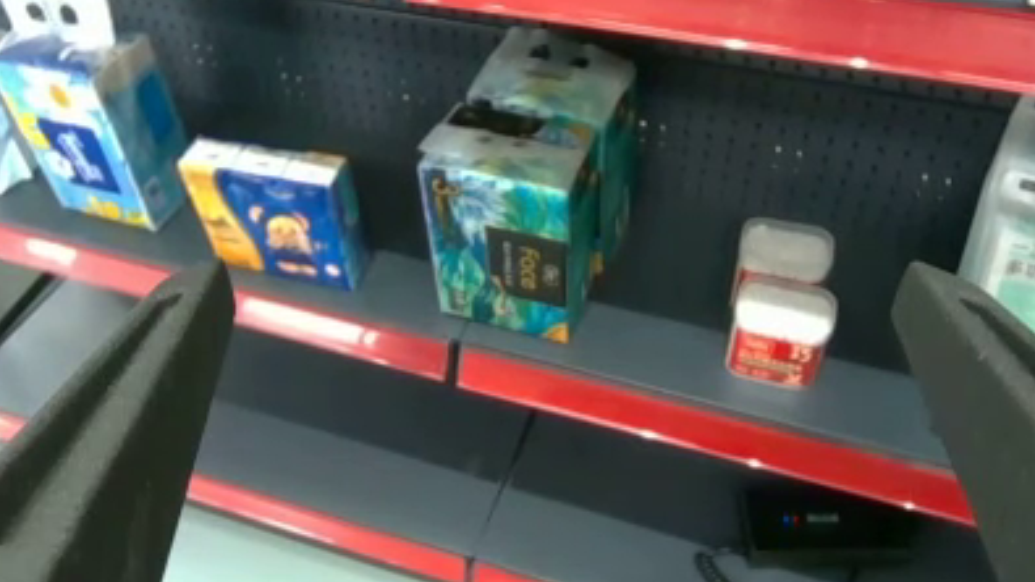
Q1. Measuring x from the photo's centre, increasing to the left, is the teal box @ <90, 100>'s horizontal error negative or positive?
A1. positive

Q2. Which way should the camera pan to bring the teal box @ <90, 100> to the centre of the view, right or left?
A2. left

